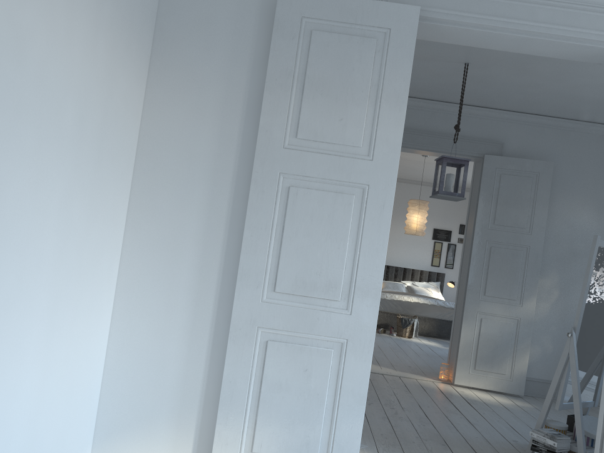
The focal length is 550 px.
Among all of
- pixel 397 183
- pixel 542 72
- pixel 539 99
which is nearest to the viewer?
pixel 542 72

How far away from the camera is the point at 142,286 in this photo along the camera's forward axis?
8.64 feet

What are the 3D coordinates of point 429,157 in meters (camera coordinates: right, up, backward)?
(1.98, 1.07, -8.59)

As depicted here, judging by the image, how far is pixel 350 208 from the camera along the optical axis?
101 inches

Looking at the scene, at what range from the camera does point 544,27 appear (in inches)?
104

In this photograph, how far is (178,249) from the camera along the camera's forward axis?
2.64m

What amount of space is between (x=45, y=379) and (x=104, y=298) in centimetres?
55

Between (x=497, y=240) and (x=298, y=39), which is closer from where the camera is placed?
(x=298, y=39)

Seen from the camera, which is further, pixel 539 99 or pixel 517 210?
pixel 517 210

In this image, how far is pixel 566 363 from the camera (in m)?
3.50

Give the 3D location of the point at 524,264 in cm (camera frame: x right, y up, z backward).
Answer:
(220, -38, -548)

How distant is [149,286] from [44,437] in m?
0.79

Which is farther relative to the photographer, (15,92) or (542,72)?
(542,72)

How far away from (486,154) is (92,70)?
441 centimetres

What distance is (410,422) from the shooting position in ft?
13.2

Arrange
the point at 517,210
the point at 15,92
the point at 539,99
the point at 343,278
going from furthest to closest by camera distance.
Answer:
the point at 517,210 > the point at 539,99 > the point at 343,278 > the point at 15,92

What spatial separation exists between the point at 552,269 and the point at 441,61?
99.1 inches

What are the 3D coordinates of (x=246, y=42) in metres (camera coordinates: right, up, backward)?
(-0.27, 0.88, -2.67)

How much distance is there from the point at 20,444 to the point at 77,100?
1.20 m

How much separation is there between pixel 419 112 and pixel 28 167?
4590 mm

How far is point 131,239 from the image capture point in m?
2.64

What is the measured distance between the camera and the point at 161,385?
261cm

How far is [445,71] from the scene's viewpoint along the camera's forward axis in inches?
186
